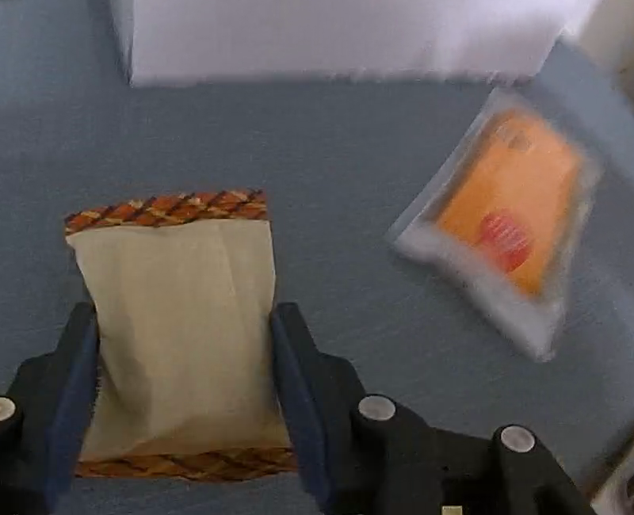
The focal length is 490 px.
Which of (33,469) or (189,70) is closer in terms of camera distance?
(33,469)

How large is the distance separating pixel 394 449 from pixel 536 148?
0.216 meters

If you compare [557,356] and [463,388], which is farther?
[557,356]

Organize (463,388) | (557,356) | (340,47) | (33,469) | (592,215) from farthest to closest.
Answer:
(592,215) > (340,47) > (557,356) > (463,388) > (33,469)

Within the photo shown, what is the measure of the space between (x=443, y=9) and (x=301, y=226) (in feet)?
0.478

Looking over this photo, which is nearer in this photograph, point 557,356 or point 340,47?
point 557,356

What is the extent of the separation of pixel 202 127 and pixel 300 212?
5.7 centimetres

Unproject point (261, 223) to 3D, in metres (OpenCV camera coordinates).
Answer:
(-0.015, -0.009, 0.127)

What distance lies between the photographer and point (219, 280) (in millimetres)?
113

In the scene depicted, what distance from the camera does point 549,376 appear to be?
18.3 cm

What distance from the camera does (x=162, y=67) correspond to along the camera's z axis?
199 millimetres

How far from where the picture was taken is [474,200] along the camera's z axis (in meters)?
0.205

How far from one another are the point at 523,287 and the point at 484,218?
3.4cm

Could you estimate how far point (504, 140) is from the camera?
9.34 inches

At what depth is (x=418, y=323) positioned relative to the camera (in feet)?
0.583

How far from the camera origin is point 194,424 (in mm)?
97

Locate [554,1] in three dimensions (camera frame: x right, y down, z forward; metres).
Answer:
(0.162, -0.149, 0.252)

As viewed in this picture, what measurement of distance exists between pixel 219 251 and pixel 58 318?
2.50 inches

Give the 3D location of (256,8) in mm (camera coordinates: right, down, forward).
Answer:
(-22, -107, 190)

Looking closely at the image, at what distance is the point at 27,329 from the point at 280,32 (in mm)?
165

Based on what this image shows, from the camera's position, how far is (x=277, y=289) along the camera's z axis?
0.168m

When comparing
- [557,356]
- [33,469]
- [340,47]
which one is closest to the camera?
[33,469]

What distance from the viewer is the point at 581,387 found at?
0.609 feet
